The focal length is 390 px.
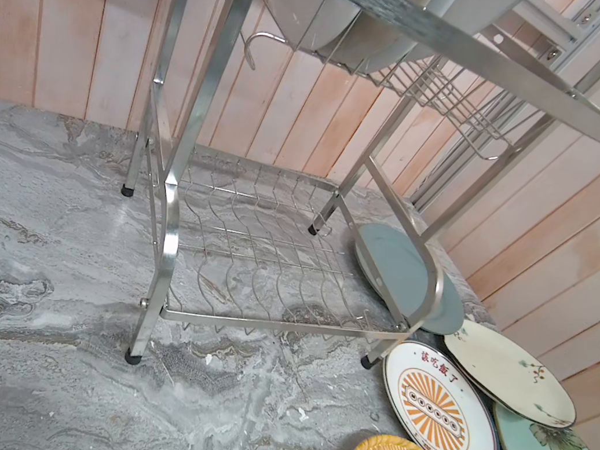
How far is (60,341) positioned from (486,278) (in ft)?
2.767

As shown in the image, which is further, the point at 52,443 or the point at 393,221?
the point at 393,221

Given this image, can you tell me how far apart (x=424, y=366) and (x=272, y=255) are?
0.862 ft

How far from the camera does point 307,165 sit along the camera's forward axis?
0.834m

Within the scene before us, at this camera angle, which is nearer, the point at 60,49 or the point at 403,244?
the point at 60,49

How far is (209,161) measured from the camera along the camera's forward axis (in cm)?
64.8

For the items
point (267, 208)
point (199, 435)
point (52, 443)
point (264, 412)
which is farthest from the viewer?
point (267, 208)

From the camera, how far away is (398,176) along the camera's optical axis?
0.977 metres

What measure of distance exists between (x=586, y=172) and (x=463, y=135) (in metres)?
0.247

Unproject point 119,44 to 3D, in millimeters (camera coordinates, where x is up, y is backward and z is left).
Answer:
(235, -537, 255)

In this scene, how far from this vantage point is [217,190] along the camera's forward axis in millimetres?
607

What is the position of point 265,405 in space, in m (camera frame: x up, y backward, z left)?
(-0.180, -0.396, 0.037)

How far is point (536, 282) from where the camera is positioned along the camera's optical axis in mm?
840

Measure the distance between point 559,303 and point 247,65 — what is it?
0.690 meters

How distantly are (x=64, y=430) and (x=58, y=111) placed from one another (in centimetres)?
45.3

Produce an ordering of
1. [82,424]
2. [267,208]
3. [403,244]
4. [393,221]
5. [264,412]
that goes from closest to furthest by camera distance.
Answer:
[82,424], [264,412], [267,208], [403,244], [393,221]

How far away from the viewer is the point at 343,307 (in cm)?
58.3

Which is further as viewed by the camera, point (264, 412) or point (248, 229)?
point (248, 229)

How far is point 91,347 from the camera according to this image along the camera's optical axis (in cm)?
33.0

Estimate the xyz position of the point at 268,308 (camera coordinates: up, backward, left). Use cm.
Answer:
(-10.2, -49.4, 4.3)

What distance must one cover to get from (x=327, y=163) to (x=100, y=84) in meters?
0.461

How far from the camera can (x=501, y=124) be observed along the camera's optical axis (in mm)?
927

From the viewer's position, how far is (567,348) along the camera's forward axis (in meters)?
0.782
